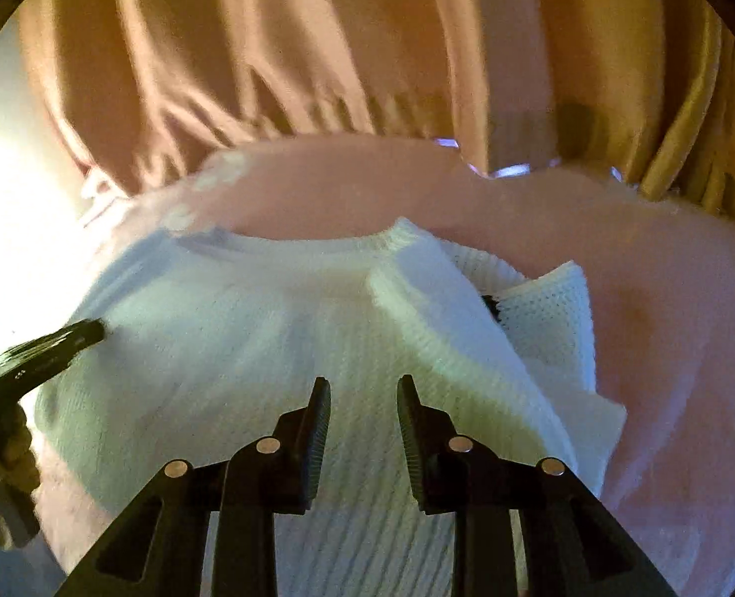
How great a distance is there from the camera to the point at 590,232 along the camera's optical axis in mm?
214

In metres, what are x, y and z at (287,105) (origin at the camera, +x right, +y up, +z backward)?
(-0.111, 0.271, -0.359)

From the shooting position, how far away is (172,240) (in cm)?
25.8

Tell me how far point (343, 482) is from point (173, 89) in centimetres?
50.3

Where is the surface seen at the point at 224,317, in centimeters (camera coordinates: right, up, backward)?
(-9.2, -1.2, -18.4)

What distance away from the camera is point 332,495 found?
10.5 cm

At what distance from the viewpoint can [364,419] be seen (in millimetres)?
127

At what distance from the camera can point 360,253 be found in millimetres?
226

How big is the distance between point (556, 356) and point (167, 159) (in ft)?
1.99

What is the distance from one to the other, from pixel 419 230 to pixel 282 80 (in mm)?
300

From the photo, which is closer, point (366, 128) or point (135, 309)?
point (135, 309)

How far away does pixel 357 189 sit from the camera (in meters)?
0.30

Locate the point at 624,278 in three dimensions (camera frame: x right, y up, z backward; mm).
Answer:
(200, 19, -178)

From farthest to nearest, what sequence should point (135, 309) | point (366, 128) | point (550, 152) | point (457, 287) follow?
point (366, 128)
point (550, 152)
point (135, 309)
point (457, 287)

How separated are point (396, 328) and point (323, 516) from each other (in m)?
0.10

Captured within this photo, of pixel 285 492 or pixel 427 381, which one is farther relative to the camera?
pixel 427 381

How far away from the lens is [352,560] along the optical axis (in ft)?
0.28

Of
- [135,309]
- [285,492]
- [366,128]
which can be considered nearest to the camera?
[285,492]

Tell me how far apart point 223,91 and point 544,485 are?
49.9 cm

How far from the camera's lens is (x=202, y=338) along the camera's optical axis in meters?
0.17

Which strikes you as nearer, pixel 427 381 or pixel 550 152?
pixel 427 381

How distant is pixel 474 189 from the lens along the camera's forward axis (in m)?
0.27
